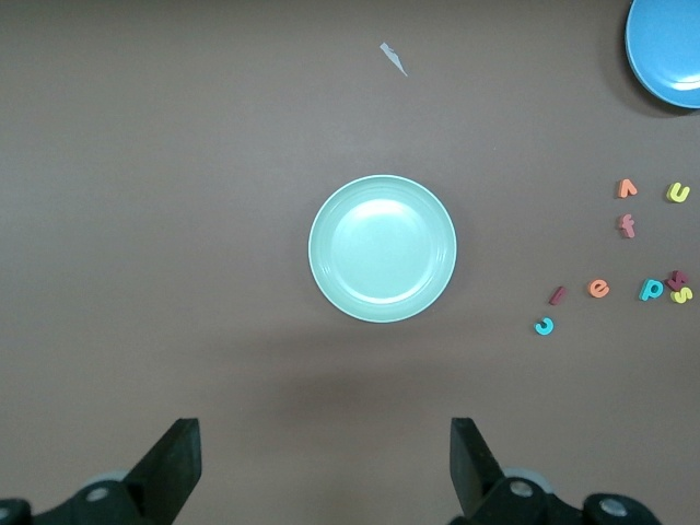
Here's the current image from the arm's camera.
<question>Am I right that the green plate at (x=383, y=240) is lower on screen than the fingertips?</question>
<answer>no</answer>
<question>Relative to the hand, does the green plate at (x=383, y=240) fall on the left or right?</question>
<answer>right</answer>
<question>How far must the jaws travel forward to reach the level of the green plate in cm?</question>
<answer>42.7 cm</answer>
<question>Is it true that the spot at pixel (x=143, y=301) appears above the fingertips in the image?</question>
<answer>yes</answer>
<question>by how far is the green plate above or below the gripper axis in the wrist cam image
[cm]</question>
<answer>up by 6.2 cm</answer>
